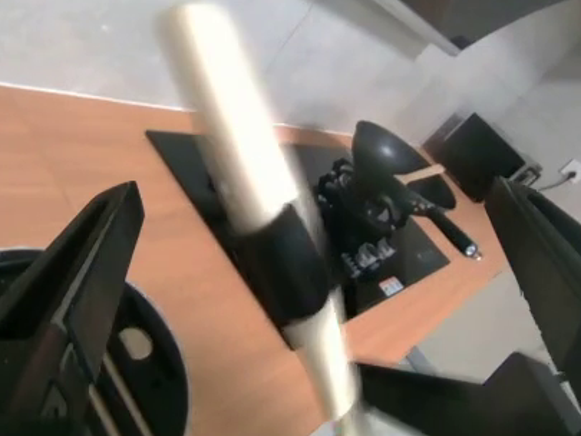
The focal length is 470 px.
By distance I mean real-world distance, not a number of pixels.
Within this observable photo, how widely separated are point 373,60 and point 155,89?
0.55 meters

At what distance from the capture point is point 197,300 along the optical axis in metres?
0.55

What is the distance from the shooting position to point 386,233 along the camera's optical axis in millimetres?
899

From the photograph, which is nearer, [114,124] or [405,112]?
[114,124]

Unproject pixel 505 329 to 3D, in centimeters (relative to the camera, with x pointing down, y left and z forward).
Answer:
(41.3, -79.7, 172.7)

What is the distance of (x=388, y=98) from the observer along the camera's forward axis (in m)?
1.27

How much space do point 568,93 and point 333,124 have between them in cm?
105.1

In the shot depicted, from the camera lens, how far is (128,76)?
721 millimetres

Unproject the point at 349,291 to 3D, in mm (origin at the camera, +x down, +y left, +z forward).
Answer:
(124, -97, 783)

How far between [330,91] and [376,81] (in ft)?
0.48

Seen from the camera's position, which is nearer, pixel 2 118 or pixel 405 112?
pixel 2 118

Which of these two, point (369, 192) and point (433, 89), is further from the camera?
point (433, 89)

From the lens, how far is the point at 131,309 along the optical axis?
0.777 feet

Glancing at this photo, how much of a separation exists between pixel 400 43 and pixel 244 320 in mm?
810

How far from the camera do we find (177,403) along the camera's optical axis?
0.22 meters

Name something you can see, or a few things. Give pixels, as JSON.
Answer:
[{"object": "spoon handle", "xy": [241, 182]}]

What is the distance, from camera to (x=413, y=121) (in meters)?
1.49

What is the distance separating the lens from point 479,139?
1.58 meters
